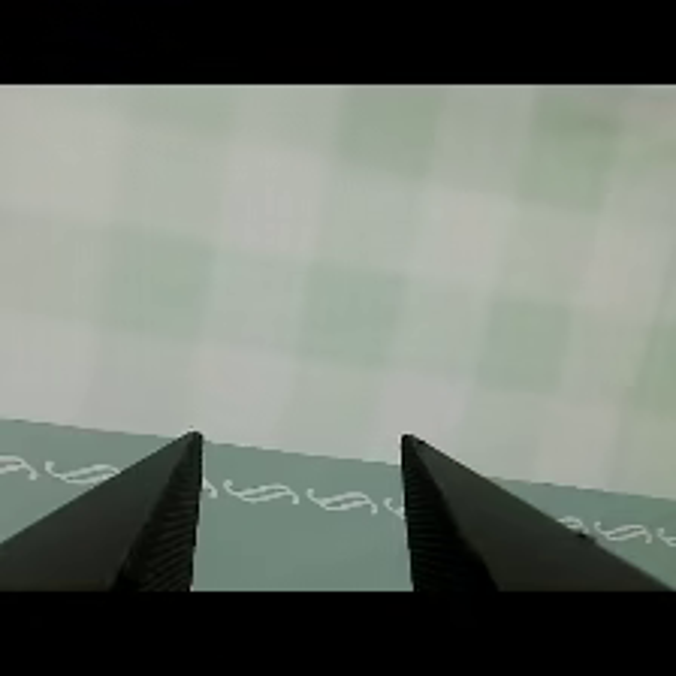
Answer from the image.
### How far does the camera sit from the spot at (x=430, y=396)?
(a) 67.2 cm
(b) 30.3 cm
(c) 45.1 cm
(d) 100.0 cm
b

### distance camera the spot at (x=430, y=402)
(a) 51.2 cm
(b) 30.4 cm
b

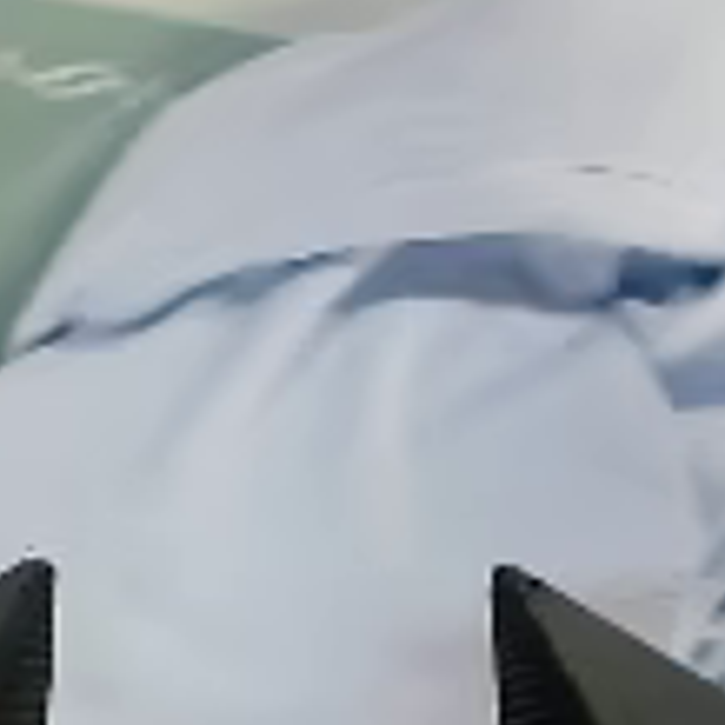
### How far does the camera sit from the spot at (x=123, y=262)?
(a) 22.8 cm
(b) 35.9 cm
b

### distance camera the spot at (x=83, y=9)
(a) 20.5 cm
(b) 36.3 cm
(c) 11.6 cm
b

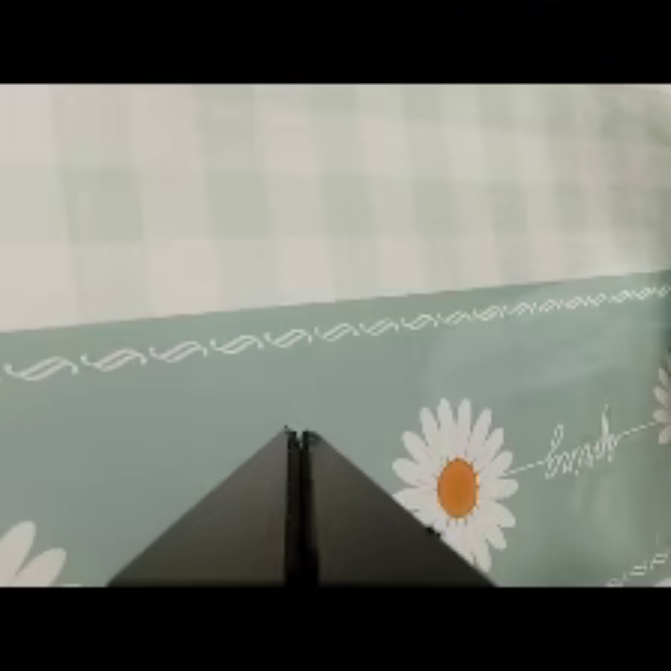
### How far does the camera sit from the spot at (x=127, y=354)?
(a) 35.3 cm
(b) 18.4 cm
a

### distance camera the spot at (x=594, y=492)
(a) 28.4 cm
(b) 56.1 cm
b

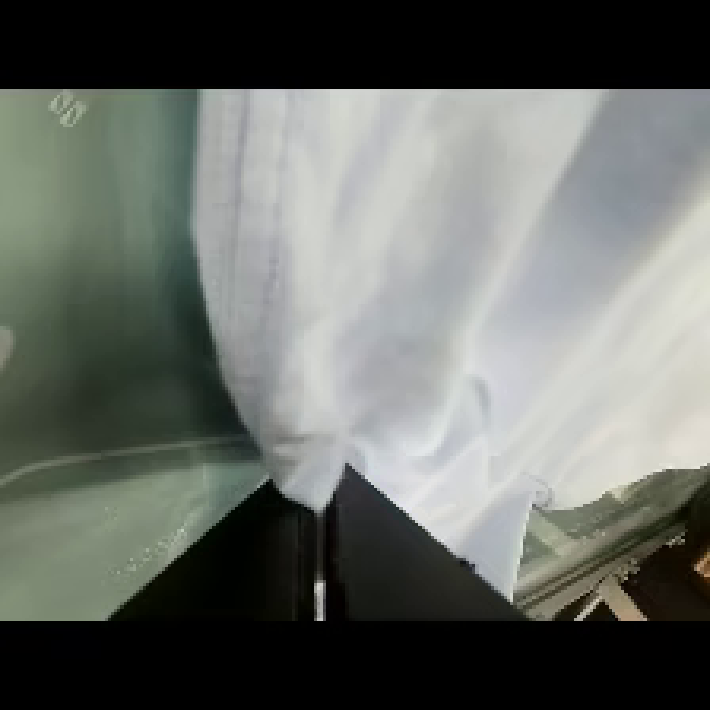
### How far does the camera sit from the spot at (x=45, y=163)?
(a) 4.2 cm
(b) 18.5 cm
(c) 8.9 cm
c

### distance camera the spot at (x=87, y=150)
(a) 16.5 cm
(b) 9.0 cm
b

